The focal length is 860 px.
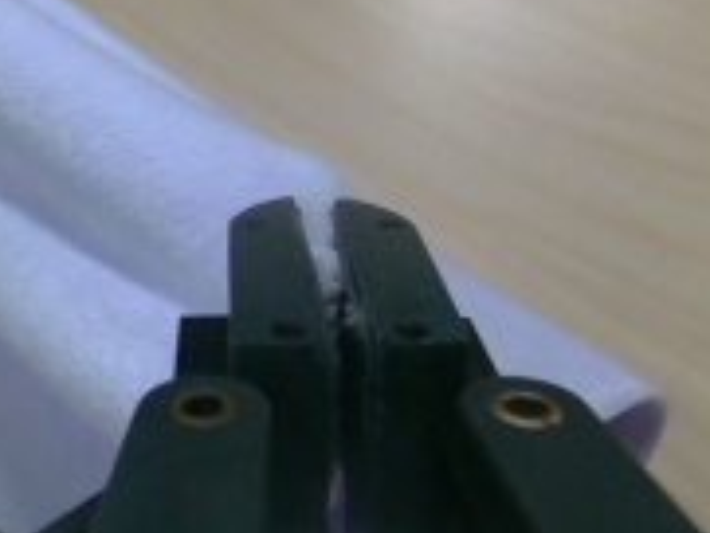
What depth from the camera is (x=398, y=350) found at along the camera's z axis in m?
0.081

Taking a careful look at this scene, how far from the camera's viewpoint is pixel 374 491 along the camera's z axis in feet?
0.277

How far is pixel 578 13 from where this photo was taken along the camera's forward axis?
35.7 centimetres

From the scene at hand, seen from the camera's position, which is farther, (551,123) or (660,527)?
(551,123)

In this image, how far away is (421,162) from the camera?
1.008 ft

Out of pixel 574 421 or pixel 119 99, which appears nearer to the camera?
pixel 574 421

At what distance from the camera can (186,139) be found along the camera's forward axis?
0.165m

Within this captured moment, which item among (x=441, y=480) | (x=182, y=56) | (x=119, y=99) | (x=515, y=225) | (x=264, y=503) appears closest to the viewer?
(x=264, y=503)

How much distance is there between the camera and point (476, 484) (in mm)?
71

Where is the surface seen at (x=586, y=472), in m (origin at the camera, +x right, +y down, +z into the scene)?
(0.017, 0.015, 0.067)

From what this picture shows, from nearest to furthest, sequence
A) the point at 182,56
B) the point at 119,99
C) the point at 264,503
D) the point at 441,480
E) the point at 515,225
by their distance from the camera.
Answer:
1. the point at 264,503
2. the point at 441,480
3. the point at 119,99
4. the point at 515,225
5. the point at 182,56

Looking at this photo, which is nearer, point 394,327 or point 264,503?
point 264,503

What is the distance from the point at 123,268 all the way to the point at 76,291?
10 millimetres

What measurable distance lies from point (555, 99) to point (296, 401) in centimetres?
26.8

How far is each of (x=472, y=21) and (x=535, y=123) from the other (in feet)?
0.219

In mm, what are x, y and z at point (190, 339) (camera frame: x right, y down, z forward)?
(-17, 8, 88)

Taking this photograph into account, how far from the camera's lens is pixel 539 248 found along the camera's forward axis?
0.922ft

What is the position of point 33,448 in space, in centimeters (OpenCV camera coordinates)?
(-9.0, 5.1, 23.3)

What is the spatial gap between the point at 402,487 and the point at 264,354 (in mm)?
19

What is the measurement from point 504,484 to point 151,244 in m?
0.109

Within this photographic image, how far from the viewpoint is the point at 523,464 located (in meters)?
0.067

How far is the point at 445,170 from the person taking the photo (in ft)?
1.000

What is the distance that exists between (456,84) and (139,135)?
0.627ft
